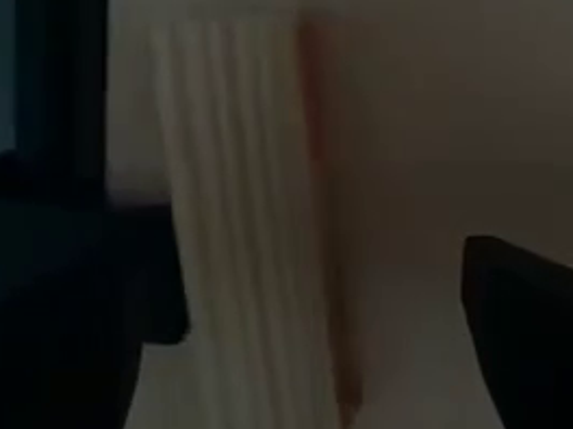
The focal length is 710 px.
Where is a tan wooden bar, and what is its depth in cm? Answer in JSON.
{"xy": [242, 254], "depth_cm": 12.9}
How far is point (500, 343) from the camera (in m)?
0.093
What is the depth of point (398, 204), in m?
0.129
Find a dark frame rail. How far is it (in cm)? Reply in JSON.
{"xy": [61, 5], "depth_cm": 14.2}
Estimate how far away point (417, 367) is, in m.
0.134
